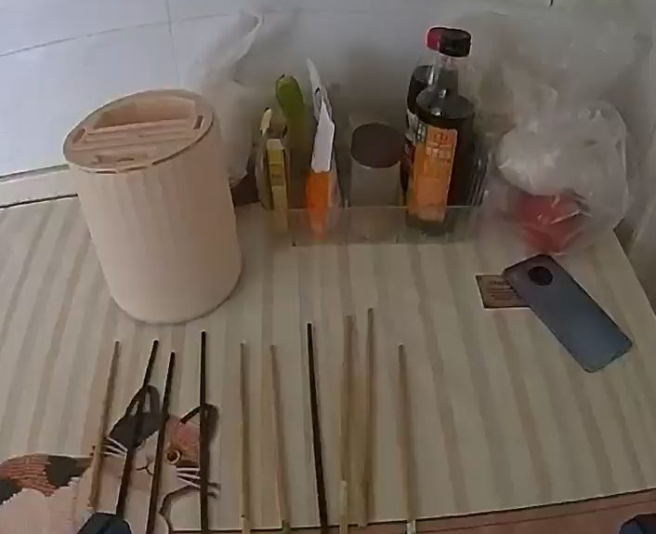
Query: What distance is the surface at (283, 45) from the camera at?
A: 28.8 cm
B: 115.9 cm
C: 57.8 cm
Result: C
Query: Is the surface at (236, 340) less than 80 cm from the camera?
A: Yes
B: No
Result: A
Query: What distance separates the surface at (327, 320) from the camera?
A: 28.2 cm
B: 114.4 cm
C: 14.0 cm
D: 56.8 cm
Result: D
